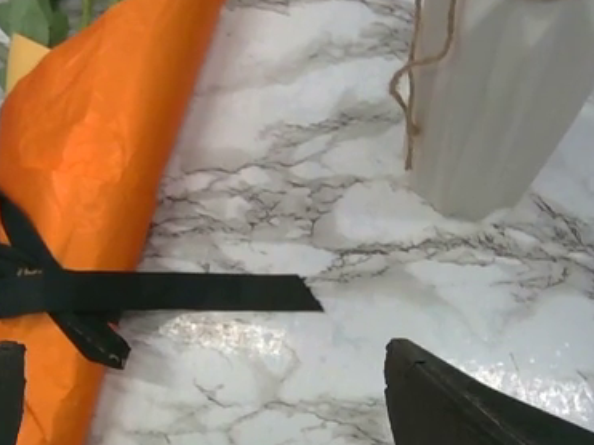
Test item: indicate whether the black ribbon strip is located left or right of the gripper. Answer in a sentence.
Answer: I'm going with left.
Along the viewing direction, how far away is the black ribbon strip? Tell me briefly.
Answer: Depth: 380 millimeters.
